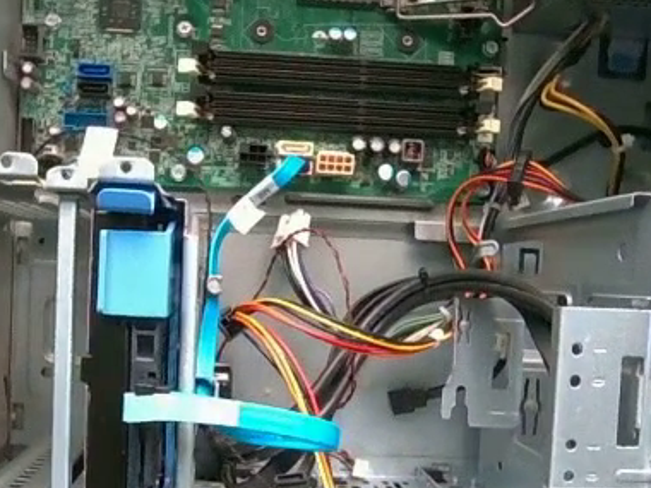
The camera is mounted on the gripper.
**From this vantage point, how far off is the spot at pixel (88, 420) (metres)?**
0.202

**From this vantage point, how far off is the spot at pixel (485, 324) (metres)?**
0.319

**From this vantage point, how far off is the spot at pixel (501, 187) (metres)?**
0.353

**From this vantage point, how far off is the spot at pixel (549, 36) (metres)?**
0.383

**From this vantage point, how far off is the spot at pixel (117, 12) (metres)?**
0.343

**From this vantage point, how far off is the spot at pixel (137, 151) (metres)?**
0.342

